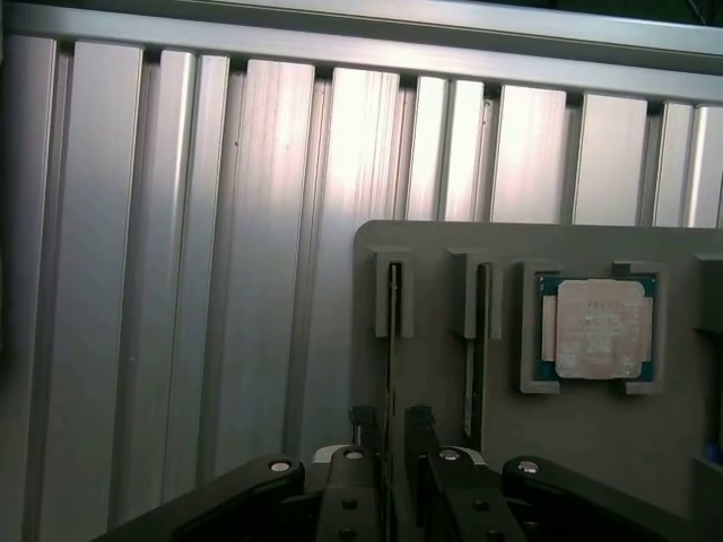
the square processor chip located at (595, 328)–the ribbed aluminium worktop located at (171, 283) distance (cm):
19.1
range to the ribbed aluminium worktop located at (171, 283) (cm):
20.7
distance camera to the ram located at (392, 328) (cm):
17.4
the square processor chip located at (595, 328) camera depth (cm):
19.0
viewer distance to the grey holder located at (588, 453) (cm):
20.4
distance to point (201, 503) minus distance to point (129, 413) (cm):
-12.3
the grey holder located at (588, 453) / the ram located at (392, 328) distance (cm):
11.5
